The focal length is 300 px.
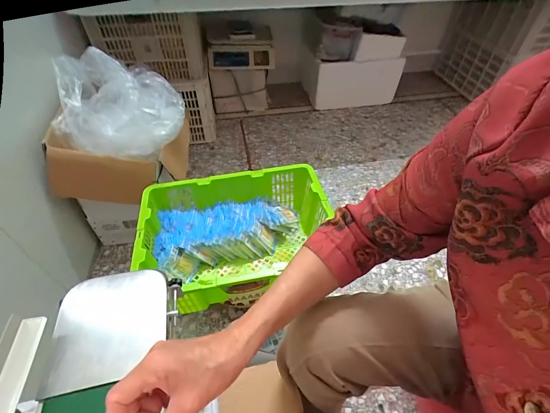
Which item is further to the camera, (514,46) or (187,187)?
(514,46)

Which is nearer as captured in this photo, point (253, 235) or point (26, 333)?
point (26, 333)

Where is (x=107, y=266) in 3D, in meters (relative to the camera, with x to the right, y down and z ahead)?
(-0.563, 0.201, 1.001)

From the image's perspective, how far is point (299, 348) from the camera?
14.75 inches

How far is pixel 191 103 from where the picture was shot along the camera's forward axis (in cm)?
141.6

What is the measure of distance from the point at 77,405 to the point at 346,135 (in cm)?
158.2

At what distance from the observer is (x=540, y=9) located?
4.657 feet

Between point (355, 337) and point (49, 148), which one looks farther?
point (49, 148)

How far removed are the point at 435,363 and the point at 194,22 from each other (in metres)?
1.173

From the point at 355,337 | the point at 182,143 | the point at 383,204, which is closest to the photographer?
the point at 383,204

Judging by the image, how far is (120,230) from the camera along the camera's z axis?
1.026 metres

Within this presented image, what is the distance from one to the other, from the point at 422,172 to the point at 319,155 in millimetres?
1261

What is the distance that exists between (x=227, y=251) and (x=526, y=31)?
1.853m

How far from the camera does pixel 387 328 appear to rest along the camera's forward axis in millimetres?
384

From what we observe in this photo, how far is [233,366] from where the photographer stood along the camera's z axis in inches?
10.72

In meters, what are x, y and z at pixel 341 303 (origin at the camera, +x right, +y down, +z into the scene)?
(0.089, 0.128, 0.396)

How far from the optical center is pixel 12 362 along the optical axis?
0.361 m

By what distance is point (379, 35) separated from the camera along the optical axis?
1.425m

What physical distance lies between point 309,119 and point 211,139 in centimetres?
63.1

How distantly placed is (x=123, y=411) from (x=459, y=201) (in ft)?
1.076

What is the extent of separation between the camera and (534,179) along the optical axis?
7.09 inches

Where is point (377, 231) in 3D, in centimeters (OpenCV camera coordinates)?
(11.7, 2.9, 34.0)

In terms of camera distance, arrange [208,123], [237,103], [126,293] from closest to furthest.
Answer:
[126,293]
[208,123]
[237,103]
